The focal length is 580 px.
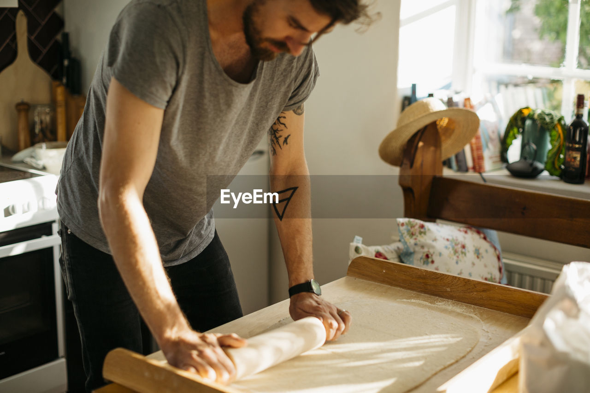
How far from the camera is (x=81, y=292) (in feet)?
4.04

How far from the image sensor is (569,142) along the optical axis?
2170 millimetres

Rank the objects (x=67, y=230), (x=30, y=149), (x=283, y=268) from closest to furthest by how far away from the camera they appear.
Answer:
(x=67, y=230), (x=30, y=149), (x=283, y=268)

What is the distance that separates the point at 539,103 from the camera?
2.50 metres

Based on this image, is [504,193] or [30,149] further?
[30,149]

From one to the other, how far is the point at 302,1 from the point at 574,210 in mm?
1334

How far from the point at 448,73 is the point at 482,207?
0.88 metres

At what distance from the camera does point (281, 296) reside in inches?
115

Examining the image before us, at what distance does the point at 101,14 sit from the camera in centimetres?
255

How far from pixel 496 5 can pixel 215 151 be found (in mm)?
1929

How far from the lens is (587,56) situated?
7.73ft

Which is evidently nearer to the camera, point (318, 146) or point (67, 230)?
point (67, 230)

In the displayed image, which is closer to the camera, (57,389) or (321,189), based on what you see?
(57,389)

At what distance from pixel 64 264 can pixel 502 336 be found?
932mm

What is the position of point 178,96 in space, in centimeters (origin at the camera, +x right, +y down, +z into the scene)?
(-20, -17, 98)

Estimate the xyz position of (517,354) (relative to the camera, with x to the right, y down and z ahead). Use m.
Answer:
(0.38, 0.27, 0.97)

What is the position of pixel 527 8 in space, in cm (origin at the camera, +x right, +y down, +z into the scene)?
(100, -81, 248)

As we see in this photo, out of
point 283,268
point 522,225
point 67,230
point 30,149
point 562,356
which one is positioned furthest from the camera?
point 283,268

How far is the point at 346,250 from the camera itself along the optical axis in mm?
2699

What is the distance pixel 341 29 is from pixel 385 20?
209 millimetres

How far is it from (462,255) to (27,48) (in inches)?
82.1

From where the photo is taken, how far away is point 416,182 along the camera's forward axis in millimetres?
2113

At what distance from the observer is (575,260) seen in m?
2.17
